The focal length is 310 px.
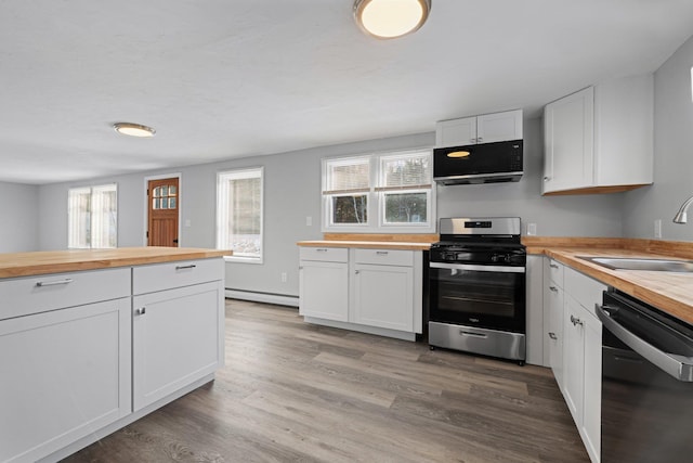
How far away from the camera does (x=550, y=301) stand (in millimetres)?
2334

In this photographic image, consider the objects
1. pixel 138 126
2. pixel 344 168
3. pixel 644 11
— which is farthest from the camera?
pixel 344 168

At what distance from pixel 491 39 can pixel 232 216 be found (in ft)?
14.1

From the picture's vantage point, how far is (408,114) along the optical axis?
117 inches

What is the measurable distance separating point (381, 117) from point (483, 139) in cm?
99

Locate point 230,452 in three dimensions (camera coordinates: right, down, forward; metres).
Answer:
(-0.56, 1.06, 1.48)

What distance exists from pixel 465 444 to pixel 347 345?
57.5 inches

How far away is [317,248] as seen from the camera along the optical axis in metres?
3.41

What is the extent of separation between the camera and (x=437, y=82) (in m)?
2.33

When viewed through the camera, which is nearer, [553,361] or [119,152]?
[553,361]

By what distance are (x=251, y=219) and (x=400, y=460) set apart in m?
4.02

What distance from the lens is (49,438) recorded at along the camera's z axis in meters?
1.30

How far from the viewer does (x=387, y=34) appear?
5.23 feet

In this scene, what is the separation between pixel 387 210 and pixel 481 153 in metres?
1.27

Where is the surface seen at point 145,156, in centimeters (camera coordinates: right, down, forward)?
(-309, -115, 473)

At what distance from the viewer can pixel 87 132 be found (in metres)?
3.61

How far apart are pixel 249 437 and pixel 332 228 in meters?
2.73

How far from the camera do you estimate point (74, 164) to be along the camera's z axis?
17.2ft

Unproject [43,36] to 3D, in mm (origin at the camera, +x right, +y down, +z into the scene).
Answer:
(-1729, -1114, 1758)

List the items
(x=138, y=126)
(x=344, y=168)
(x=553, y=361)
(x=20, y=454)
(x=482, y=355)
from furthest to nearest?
(x=344, y=168) → (x=138, y=126) → (x=482, y=355) → (x=553, y=361) → (x=20, y=454)

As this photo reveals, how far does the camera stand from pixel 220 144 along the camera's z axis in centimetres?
407

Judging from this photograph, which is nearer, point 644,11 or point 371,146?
point 644,11

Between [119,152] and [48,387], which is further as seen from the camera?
[119,152]
